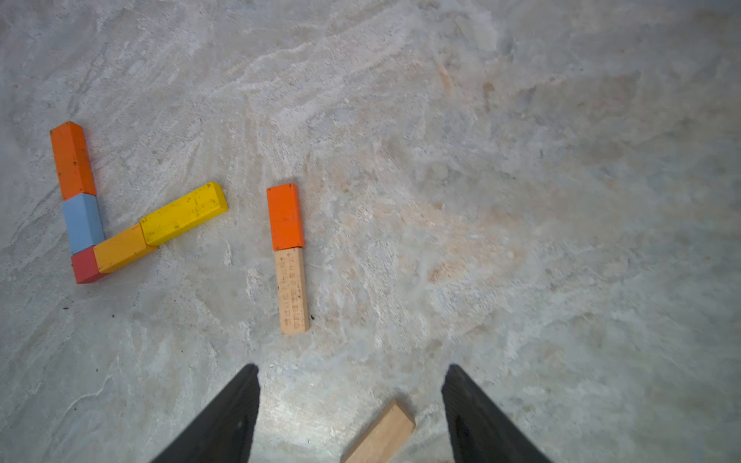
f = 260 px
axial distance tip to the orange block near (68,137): 25.3cm.
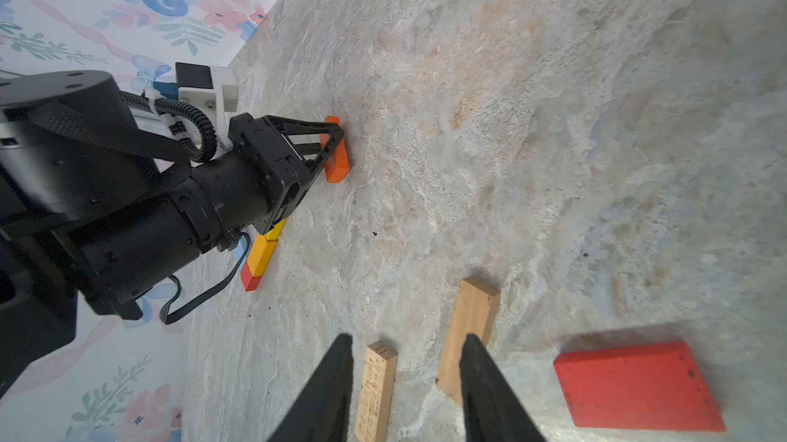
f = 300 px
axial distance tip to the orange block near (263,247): 25.6cm.
